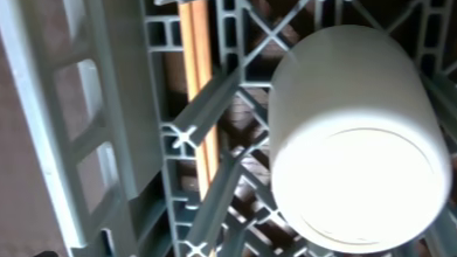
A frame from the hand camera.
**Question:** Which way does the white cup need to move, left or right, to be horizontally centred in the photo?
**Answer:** left

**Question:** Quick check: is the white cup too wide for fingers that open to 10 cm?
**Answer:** no

